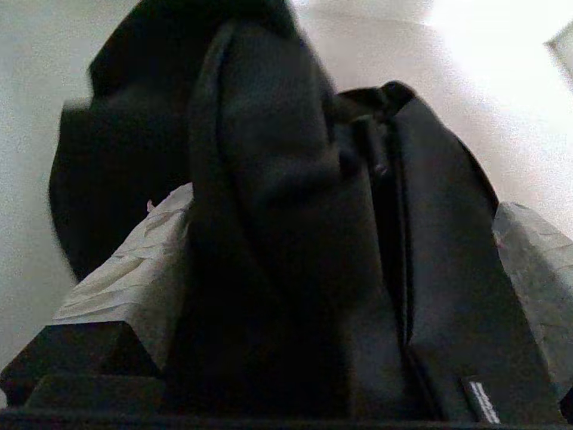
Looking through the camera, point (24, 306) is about 204mm away.
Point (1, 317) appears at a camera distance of 199mm.
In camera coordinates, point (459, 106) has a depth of 415mm.
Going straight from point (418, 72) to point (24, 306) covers 405mm.
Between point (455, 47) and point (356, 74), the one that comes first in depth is point (356, 74).
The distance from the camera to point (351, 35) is 410mm.
